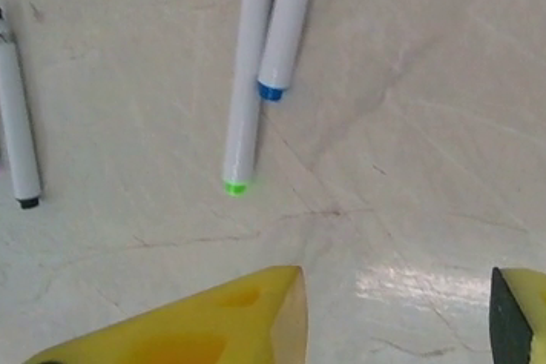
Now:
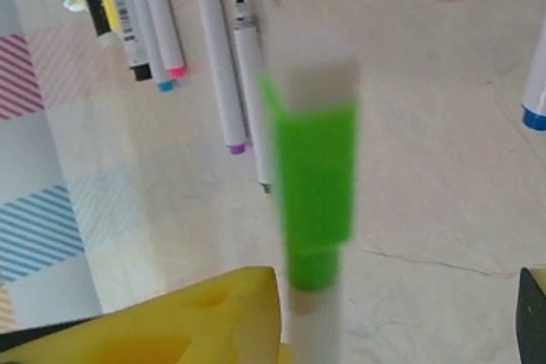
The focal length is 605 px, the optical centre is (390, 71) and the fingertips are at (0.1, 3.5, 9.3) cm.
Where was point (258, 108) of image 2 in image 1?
[16, 122]
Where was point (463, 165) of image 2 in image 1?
[216, 144]
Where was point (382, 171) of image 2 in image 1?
[145, 165]
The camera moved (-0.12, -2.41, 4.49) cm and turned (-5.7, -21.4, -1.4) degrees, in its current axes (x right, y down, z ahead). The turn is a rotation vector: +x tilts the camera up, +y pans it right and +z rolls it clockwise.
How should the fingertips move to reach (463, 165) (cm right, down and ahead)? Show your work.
In image 1: (216, 144)
Lens distortion: small
Corrected for the turn = (216, 144) rotated by (5.7, 21.4, 1.4) degrees = (446, 80)
Shift in y = 80 - 165 = -85 px
Pixels from centre = 80 - 71 = 9 px
Depth = (focal length * move down - pixels from centre * move ahead) / shift = (605 * (-2.41) - 9 * 4.49) / (-85) = (-1458.05 - 40.41) / (-85) = -1498.46 / (-85) = 17.6 cm
Right of the camera = (x - centre x) * depth / focal length = (463 - 390) * 17.6 / 605 = 2.1 cm
Down from the camera = (y - centre y) * depth / focal length = (165 - 71) * 17.6 / 605 = 2.7 cm
From the fingertips = (right, down, depth) - fingertips = (2.1, 2.7, 17.6) - (0.1, 3.5, 9.3) = (2.0, -0.8, 8.3) cm
Between the fingers? no
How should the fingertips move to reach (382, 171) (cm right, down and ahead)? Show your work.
In image 1: (145, 165)
Lens distortion: small
Corrected for the turn = (145, 165) rotated by (5.7, 21.4, 1.4) degrees = (383, 96)
Shift in y = 96 - 171 = -75 px
Pixels from centre = 96 - 71 = 25 px
Depth = (focal length * move down - pixels from centre * move ahead) / shift = (605 * (-2.41) - 25 * 4.49) / (-75) = (-1458.05 - 112.25) / (-75) = -1570.3 / (-75) = 20.9 cm
Right of the camera = (x - centre x) * depth / focal length = (382 - 390) * 20.9 / 605 = -0.3 cm
Down from the camera = (y - centre y) * depth / focal length = (171 - 71) * 20.9 / 605 = 3.5 cm
From the fingertips = (right, down, depth) - fingertips = (-0.3, 3.5, 20.9) - (0.1, 3.5, 9.3) = (-0.4, 0.0, 11.6) cm
Between the fingers? no
